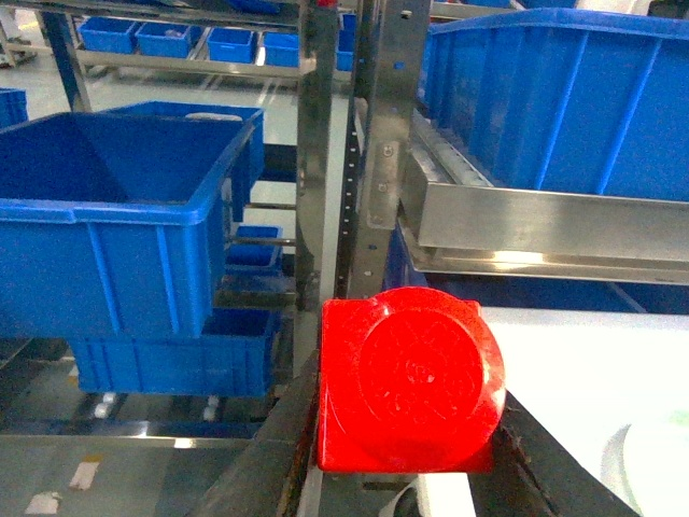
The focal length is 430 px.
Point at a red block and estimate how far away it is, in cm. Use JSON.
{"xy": [412, 371], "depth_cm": 6.9}
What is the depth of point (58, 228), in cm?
41.1
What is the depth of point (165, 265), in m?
0.443
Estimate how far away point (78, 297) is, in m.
0.454
